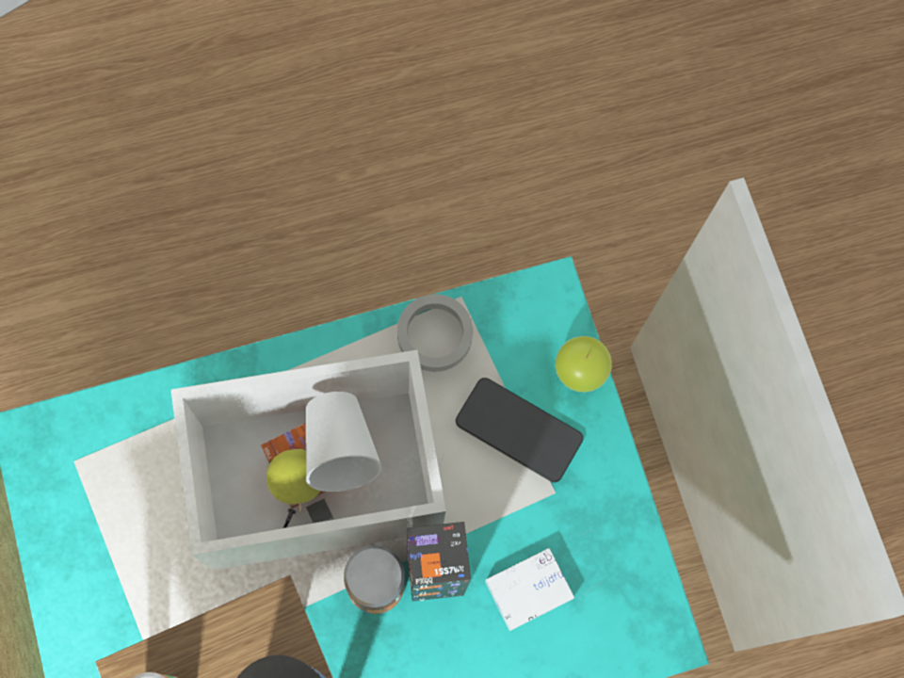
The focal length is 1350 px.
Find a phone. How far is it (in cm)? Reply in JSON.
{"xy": [519, 429], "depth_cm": 178.4}
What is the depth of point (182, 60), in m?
2.71
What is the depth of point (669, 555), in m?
1.75
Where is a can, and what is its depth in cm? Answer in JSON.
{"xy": [374, 579], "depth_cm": 162.4}
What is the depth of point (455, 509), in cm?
176.0
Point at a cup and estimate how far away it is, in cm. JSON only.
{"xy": [338, 439], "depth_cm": 158.3}
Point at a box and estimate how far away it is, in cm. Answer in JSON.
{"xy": [529, 589], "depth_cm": 171.0}
